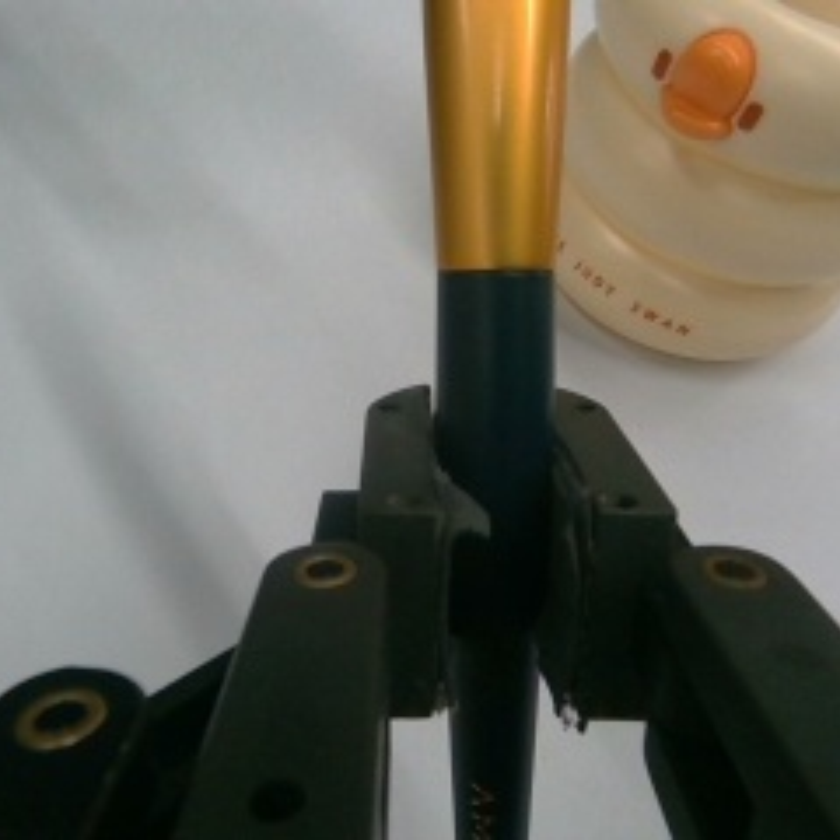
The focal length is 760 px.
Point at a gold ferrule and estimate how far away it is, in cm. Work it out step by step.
Location: (491, 40)
Edges: (432, 134), (561, 134)
Span in pixels = 561 − 432 = 129 px
Real span ≈ 1.2 cm
Distance from the camera = focal length × real span ÷ span in pixels = 760 × 1.2 ÷ 129 = 7.1 cm
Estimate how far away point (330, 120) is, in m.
0.267
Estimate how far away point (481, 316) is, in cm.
7.2
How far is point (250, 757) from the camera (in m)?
0.048
